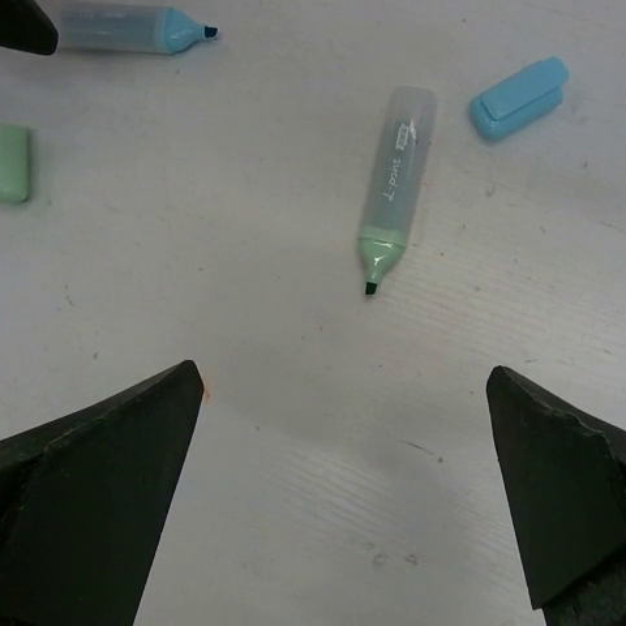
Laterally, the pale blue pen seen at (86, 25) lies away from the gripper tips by 143mm to the left.
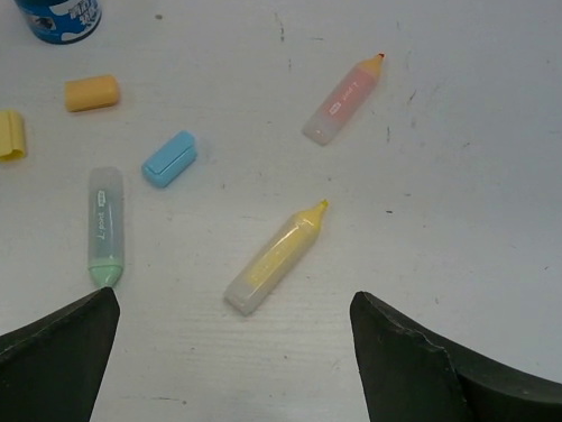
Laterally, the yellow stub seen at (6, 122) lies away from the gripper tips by 184mm to the left.
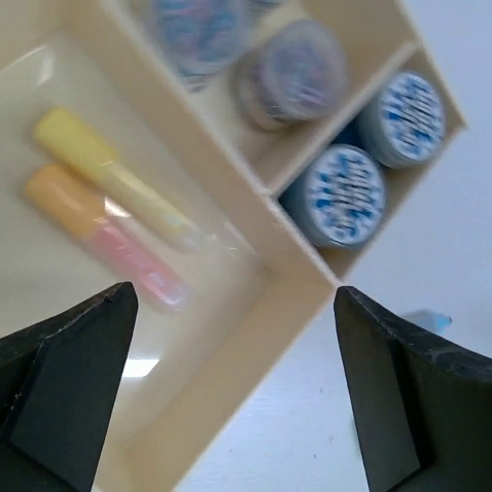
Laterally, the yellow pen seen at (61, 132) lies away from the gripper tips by 100mm to the left.
